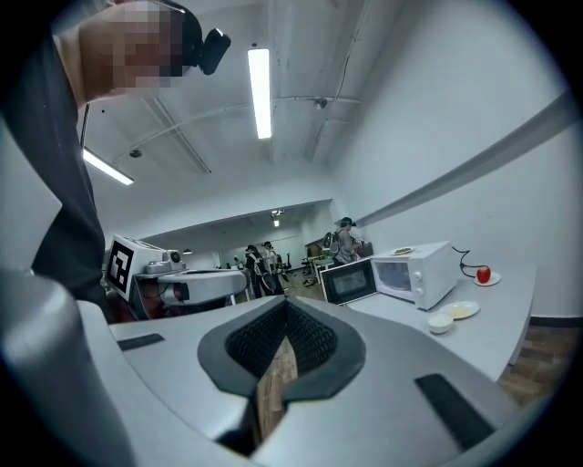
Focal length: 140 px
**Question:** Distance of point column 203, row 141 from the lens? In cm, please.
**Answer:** 218.7

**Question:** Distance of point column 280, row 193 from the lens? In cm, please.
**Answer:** 312.8

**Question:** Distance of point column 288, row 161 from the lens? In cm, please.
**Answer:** 326.0

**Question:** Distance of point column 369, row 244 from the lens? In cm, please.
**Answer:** 259.9

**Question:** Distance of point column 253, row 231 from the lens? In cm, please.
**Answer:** 489.3

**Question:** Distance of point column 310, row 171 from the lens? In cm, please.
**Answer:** 325.5

